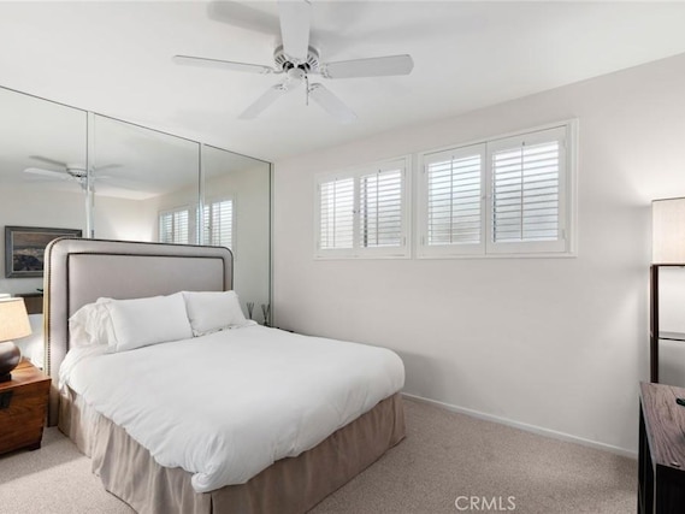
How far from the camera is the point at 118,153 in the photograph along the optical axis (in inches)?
125

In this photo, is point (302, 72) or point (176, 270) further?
point (176, 270)

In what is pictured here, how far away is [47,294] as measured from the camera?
2.64 m

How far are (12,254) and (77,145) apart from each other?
1017 millimetres

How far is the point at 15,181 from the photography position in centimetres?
260

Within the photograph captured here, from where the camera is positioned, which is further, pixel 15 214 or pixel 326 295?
pixel 326 295

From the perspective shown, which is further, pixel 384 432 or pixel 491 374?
pixel 491 374

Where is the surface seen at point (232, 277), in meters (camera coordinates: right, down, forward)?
(-1.27, 0.23, 4.04)

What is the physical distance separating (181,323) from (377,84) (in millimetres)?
2435

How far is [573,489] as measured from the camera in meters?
2.11

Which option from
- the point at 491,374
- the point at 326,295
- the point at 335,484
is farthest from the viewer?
the point at 326,295

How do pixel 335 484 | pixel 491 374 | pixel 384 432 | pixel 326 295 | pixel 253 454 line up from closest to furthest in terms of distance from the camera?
pixel 253 454, pixel 335 484, pixel 384 432, pixel 491 374, pixel 326 295

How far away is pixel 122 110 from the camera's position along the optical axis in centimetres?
292

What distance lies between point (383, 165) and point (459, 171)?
78 centimetres

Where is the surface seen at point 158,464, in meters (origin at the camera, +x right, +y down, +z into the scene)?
(-0.86, 0.97, 1.63)

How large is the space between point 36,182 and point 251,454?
9.06ft

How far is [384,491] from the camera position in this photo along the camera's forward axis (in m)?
2.03

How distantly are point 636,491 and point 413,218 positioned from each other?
2.36 m

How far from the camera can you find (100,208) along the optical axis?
3051mm

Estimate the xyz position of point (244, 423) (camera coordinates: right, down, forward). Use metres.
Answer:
(-0.42, 0.71, 1.50)

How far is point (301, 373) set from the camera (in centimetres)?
204

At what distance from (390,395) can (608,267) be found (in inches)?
68.3

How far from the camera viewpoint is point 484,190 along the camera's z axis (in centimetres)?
302
